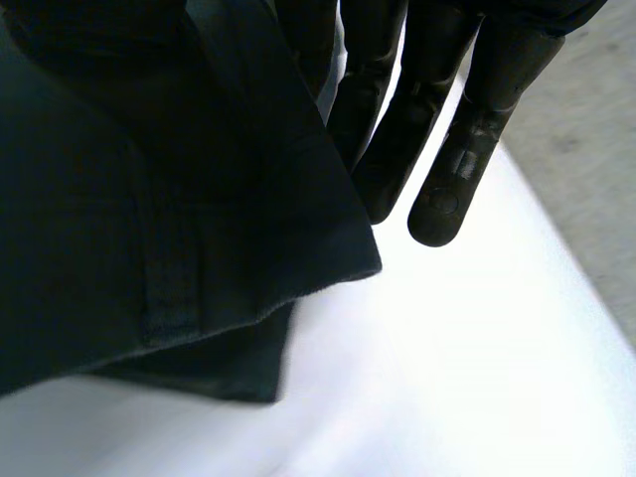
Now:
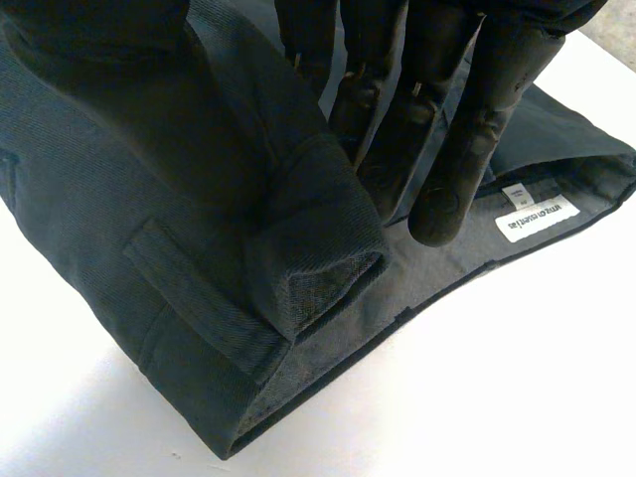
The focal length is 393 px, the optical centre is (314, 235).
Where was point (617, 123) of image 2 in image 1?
[487, 231]
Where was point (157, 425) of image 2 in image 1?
out of view
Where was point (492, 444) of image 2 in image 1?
out of view
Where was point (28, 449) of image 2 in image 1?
out of view
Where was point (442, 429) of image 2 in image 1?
out of view
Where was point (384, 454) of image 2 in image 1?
out of view
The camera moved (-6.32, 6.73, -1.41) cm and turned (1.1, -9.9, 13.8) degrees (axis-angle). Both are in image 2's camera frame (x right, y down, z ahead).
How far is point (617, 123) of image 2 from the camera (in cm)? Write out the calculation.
In image 1: (487, 231)
Lens distortion: small
With the camera's turn undone = (487, 231) rotated by (-1.1, 9.9, -13.8) degrees = (569, 185)
Shift in y = 185 − 123 = 62 px
Pixels from centre = 185 − 235 = -50 px
Depth = (focal length × move down − pixels from centre × move ahead) / shift = (393 × 6.73 − (-50) × (-1.41)) / 62 = (2644.89 − 70.5) / 62 = 2574.39 / 62 = 41.5 cm
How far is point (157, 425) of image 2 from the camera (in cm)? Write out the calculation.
In image 1: out of view, so can't triangulate
Depth ≈ 15.9 cm
